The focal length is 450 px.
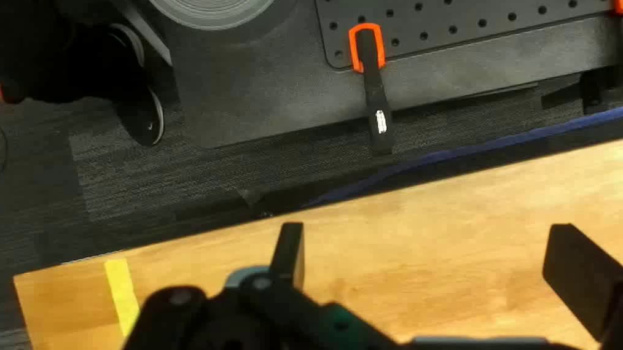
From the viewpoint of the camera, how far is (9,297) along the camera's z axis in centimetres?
145.2

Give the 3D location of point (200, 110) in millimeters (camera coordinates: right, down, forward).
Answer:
(-114, -67, 477)

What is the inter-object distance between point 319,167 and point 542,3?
88.9 cm

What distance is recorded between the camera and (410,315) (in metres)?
0.432

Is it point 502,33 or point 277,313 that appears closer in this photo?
point 277,313

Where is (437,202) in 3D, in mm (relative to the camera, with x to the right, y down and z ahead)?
(121, 27, 424)

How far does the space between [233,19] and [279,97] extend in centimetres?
8.4

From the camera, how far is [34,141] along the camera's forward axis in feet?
4.664

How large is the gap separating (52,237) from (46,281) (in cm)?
106.0

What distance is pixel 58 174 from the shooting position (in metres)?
1.411

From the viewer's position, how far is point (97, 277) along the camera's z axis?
1.581ft

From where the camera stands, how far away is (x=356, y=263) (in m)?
0.438

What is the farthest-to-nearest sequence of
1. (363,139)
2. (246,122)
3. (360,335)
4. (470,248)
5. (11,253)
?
1. (11,253)
2. (363,139)
3. (246,122)
4. (470,248)
5. (360,335)

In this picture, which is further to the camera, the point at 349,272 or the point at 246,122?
the point at 246,122

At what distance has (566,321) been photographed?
0.409 m

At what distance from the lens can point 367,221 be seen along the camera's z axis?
1.428 feet

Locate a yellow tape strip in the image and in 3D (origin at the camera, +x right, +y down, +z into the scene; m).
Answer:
[121, 295], at (-0.196, 0.125, 0.479)

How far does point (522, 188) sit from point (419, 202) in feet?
0.315
